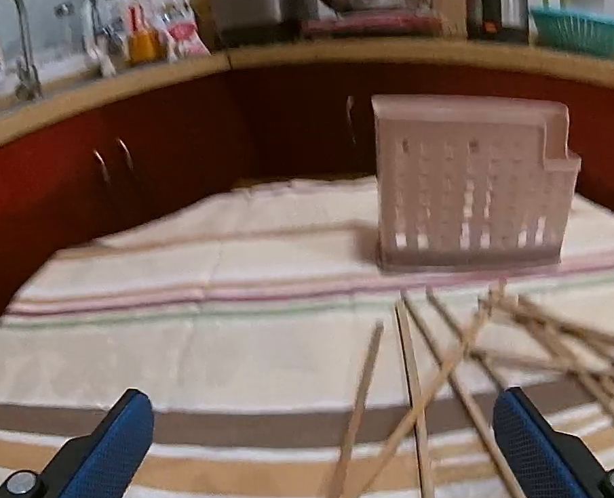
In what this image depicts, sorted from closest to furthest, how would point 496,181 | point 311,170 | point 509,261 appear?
point 496,181, point 509,261, point 311,170

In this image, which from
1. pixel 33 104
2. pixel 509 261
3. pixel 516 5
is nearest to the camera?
pixel 509 261

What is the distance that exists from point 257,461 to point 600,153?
2.447 feet

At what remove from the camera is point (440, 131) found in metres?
0.299

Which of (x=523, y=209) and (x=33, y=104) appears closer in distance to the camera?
(x=523, y=209)

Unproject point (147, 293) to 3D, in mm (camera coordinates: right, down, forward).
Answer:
(-153, 40, 380)

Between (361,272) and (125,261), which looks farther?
(125,261)

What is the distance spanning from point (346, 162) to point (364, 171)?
48mm

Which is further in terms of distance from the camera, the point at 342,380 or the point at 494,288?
the point at 494,288

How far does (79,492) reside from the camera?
0.067 m

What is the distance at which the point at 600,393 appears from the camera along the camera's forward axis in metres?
0.217

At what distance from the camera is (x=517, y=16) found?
716 mm

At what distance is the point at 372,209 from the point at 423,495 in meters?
0.371

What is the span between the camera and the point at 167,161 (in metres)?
0.856

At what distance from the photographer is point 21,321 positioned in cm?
35.5

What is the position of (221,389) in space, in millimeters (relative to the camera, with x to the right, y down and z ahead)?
(-58, 94, 268)

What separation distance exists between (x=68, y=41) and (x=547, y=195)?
1.443m

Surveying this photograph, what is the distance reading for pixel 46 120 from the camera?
1.916 ft

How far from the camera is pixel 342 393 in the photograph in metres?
0.256

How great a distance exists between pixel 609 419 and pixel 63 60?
1.488 metres

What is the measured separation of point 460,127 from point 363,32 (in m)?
0.695

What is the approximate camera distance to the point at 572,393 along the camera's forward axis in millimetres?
225

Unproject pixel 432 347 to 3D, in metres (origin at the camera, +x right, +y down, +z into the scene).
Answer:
(0.089, 0.069, 0.283)
